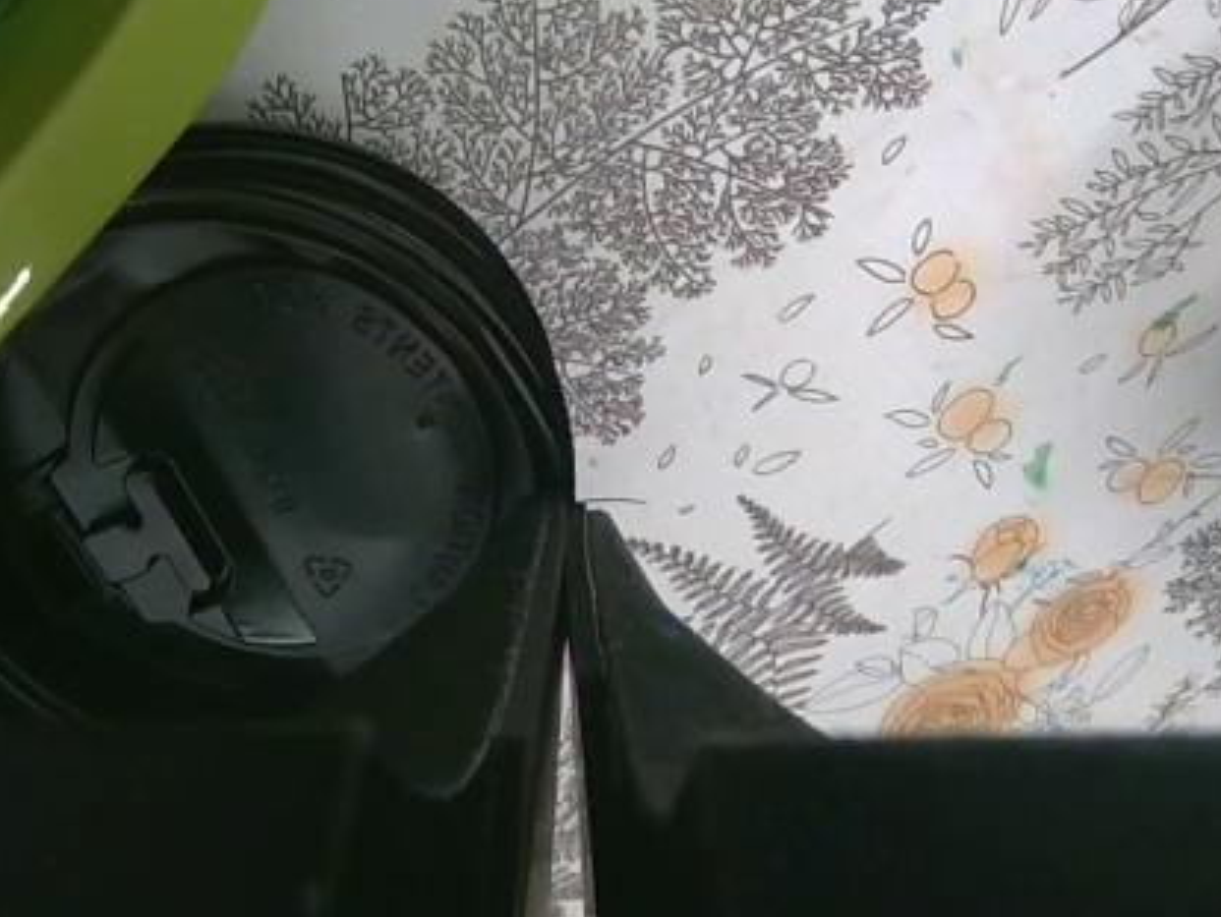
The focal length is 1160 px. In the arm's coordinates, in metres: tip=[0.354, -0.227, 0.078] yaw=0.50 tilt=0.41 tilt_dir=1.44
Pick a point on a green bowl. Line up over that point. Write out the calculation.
Green bowl: pixel (101, 113)
Where the gripper would land: (533, 445)
Gap right in the picture ≈ -0.042 m
Gap up in the picture ≈ 0.065 m
Picture right, in the arm's axes = (cos(yaw), sin(yaw)) = (cos(0.50), sin(0.50)) = (0.878, 0.479)
Picture up, in the arm's axes = (-sin(yaw), cos(yaw)) = (-0.479, 0.878)
Move = gap right * picture right + gap up * picture up = -0.042 * (0.878, 0.479) + 0.065 * (-0.479, 0.878) = (-0.068, 0.037) m
Target = tip + move = (0.354, -0.227) + (-0.068, 0.037) = (0.286, -0.190) m
Distance to move = sqrt((-0.068)^2 + 0.037^2) = 0.077 m
Lined up before moving (within 0.02 m)? 0.077 >= 0.02, so no
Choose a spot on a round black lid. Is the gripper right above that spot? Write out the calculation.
Round black lid: pixel (249, 449)
Where the gripper would land: (533, 445)
Gap right in the picture ≈ -0.040 m
Gap up in the picture ≈ -0.002 m
Picture right, in the arm's axes = (cos(yaw), sin(yaw)) = (cos(0.50), sin(0.50)) = (0.878, 0.479)
Picture up, in the arm's axes = (-sin(yaw), cos(yaw)) = (-0.479, 0.878)
Move = gap right * picture right + gap up * picture up = -0.040 * (0.878, 0.479) + (-0.002) * (-0.479, 0.878) = (-0.034, -0.021) m
Target = tip + move = (0.354, -0.227) + (-0.034, -0.021) = (0.320, -0.248) m
Distance to move = sqrt((-0.034)^2 + (-0.021)^2) = 0.040 m
Lined up (within 0.02 m)? 0.040 >= 0.02, so no
